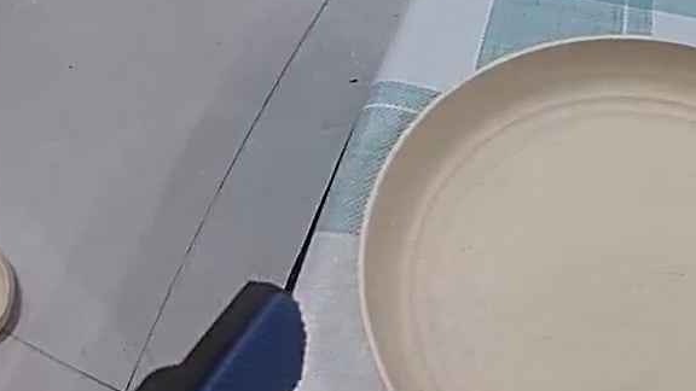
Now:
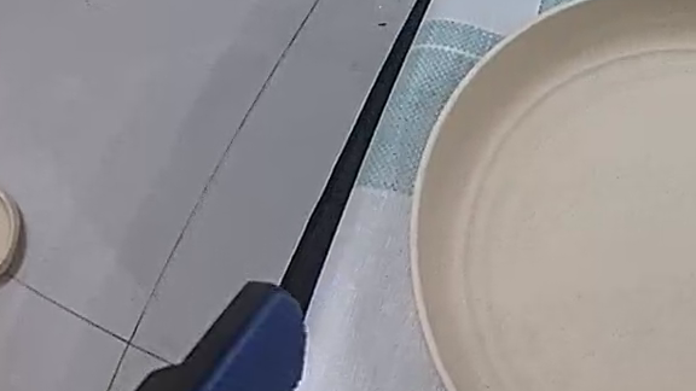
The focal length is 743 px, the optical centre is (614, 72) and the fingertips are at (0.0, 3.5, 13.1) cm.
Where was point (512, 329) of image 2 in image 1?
[453, 348]
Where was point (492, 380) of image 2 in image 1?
out of view
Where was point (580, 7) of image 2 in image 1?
[508, 64]
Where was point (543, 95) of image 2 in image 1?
[477, 144]
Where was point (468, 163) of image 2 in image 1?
[410, 206]
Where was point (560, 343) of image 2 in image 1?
[496, 358]
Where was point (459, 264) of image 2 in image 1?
[404, 294]
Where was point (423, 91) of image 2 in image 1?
[371, 145]
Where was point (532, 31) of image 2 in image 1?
[464, 88]
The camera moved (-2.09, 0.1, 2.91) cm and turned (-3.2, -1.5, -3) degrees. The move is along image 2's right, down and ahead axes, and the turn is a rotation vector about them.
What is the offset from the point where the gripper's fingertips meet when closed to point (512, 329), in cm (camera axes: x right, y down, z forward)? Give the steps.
Match in image 1: (453, 348)
Lens distortion: too large to triangulate
Estimated depth ~ 19.3 cm
Right of the camera ~ -2.8 cm
Down from the camera ~ 7.0 cm
From the fingertips = (right, down, depth) - fingertips = (-2.8, 7.0, 19.3) - (0.0, 3.5, 13.1) = (-2.8, 3.5, 6.2) cm
Would closing now pinch that exact spot? no
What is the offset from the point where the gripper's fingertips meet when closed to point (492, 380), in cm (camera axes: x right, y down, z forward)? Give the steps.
Match in image 1: out of view, so can't triangulate
Estimated depth ~ 17.9 cm
Right of the camera ~ -3.2 cm
Down from the camera ~ 8.0 cm
From the fingertips = (right, down, depth) - fingertips = (-3.2, 8.0, 17.9) - (0.0, 3.5, 13.1) = (-3.2, 4.5, 4.8) cm
Would closing now pinch that exact spot? no
